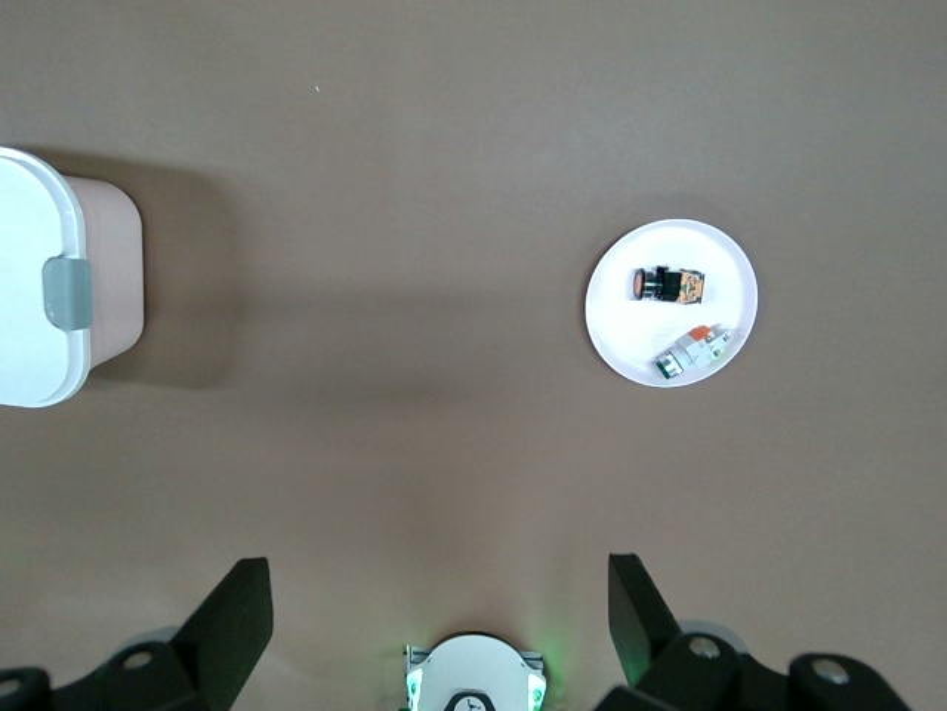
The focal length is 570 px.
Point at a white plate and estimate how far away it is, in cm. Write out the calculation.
Position in the image: (629, 332)
Edge pixels: (586, 303), (756, 303)
Apparent size = 756 - 586 = 170 px
Physical size: about 18.4 cm
Distance = focal length * physical size / apparent size = 570 * 18.4 / 170 = 61.7 cm
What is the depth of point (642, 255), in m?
0.62
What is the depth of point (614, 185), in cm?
60.9
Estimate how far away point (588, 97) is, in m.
0.59
